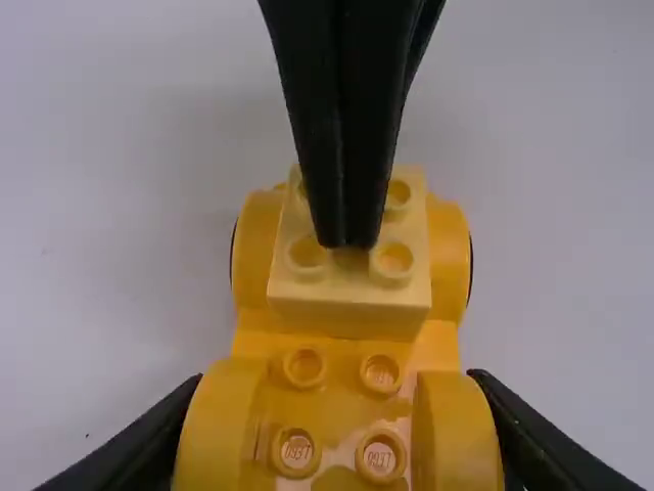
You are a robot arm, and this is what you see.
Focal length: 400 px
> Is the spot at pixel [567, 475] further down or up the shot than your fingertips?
down
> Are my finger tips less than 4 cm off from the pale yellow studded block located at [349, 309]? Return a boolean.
true
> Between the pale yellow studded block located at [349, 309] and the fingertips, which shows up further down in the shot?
the fingertips
